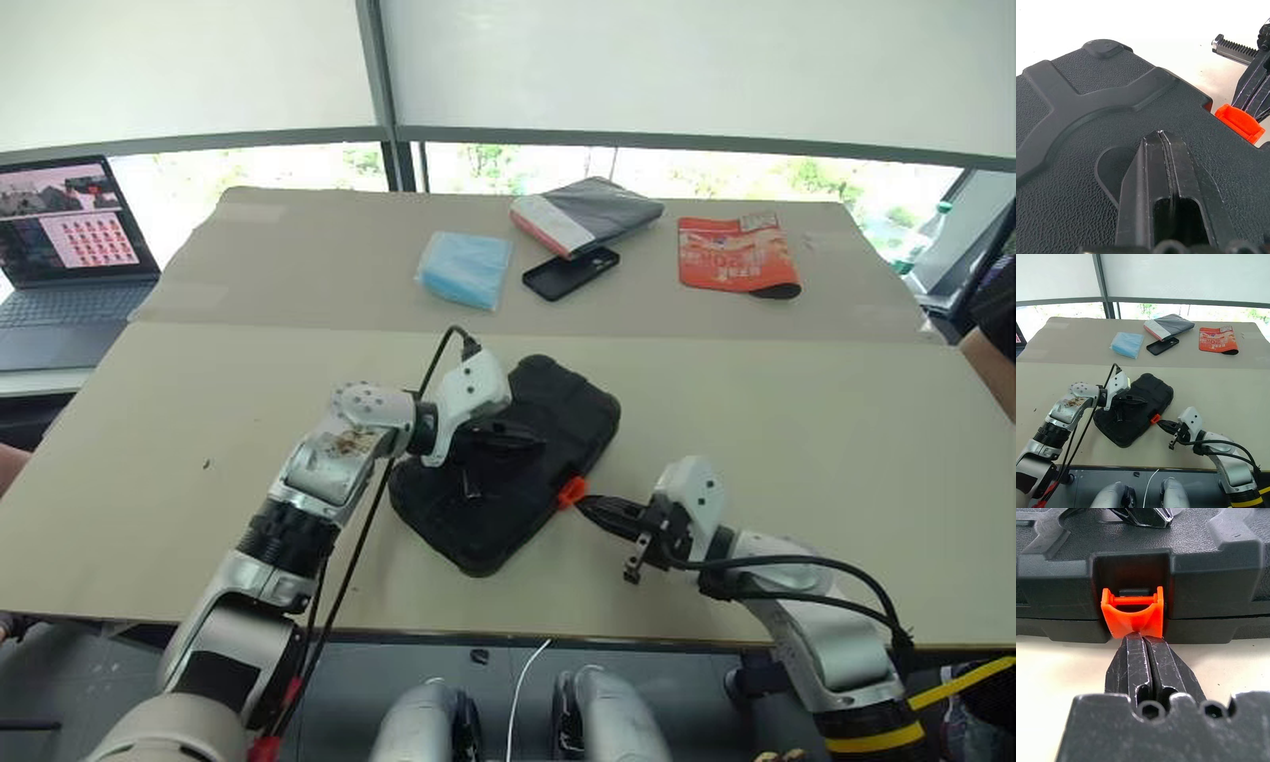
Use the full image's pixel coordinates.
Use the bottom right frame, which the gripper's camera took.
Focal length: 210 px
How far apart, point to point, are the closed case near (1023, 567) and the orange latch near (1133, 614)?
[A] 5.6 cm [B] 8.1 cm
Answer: [A]
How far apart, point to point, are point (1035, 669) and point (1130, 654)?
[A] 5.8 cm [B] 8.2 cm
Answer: [B]
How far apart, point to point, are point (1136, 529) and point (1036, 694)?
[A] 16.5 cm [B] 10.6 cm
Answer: [B]
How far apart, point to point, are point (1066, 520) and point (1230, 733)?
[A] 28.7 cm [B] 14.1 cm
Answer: [B]
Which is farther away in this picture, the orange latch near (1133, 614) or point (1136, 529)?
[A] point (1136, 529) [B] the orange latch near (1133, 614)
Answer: [A]
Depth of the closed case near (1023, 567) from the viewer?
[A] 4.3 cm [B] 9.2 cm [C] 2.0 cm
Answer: [B]
